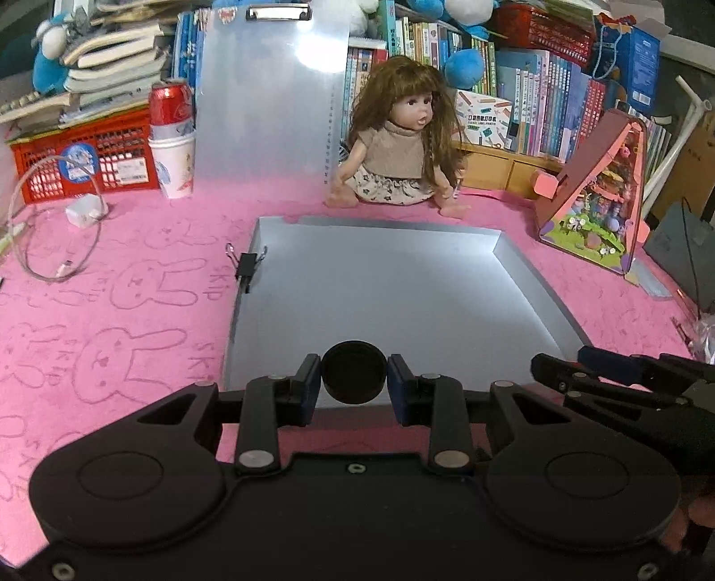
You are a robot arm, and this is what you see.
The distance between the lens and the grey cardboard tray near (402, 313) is 301 mm.
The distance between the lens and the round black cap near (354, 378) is 158 mm.
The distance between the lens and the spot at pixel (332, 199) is 458 mm.
